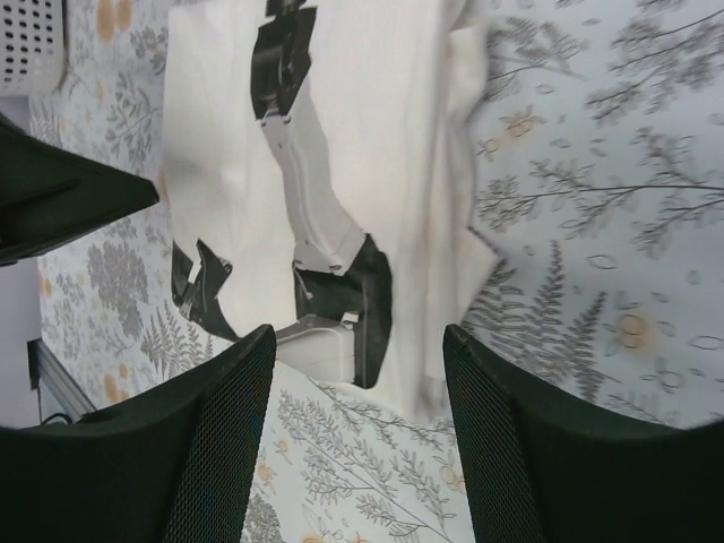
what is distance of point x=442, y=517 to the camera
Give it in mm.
245 mm.
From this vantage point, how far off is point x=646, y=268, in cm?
16.8 cm.
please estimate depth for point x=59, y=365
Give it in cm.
66.4 cm.
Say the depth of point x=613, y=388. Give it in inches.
7.1 in.
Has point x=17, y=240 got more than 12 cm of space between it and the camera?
Yep.
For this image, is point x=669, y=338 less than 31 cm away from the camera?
Yep.
